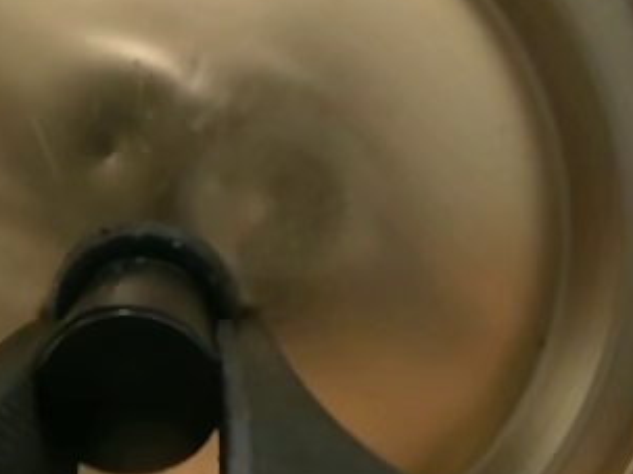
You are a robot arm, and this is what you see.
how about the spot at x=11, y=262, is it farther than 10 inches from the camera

No

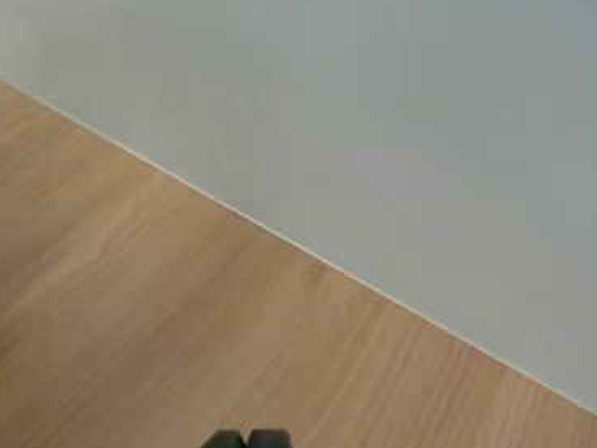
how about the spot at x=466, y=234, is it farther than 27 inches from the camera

No

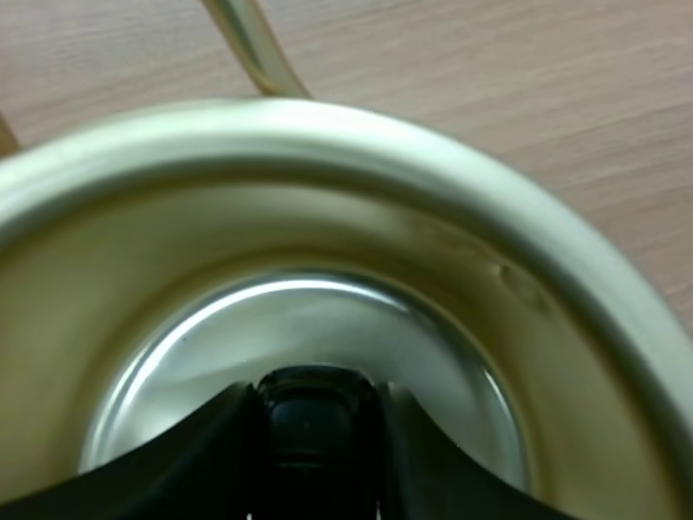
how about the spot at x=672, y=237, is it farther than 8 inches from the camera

No

